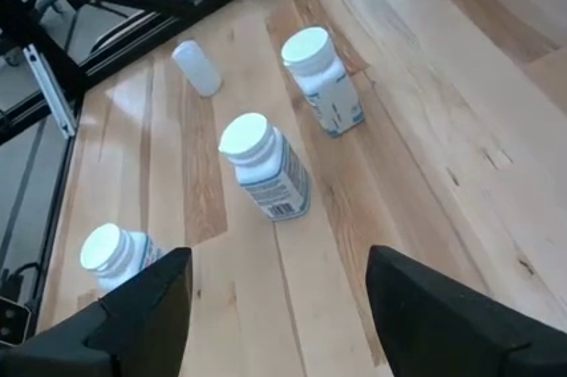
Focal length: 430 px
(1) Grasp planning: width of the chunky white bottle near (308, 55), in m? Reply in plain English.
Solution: The breadth of the chunky white bottle near (308, 55) is about 0.037 m.
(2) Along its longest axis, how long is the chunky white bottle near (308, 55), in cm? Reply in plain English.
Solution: The estimated length of the chunky white bottle near (308, 55) is 9.3 cm.
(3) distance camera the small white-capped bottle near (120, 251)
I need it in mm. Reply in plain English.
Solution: The small white-capped bottle near (120, 251) lies at roughly 324 mm from the camera.
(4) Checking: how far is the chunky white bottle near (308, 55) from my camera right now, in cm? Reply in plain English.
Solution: The chunky white bottle near (308, 55) appears at a camera distance of 33.2 cm.
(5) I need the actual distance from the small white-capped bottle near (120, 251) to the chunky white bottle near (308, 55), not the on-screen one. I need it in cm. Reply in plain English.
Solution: The direct distance between the small white-capped bottle near (120, 251) and the chunky white bottle near (308, 55) works out to 20.8 cm.
